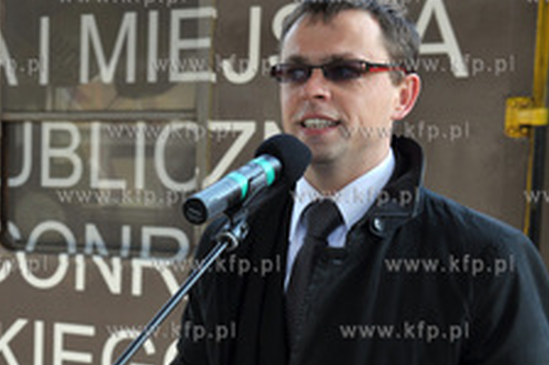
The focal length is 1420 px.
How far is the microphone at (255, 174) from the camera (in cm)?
171.0
